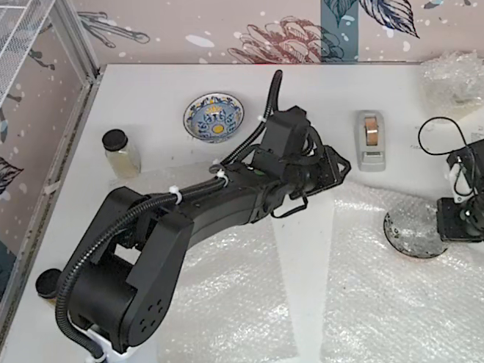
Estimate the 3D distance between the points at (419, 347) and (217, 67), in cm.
74.2
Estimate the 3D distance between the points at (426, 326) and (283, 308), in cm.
23.0
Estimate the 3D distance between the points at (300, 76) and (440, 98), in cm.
35.5
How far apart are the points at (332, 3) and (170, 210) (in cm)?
72.6
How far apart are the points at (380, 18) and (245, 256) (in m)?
0.59
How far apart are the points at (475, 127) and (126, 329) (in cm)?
82.0
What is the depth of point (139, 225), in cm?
54.5
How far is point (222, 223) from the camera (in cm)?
61.7
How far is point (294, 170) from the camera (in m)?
0.80
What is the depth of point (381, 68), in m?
1.26
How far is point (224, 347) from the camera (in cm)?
83.3
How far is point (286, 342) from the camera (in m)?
0.84
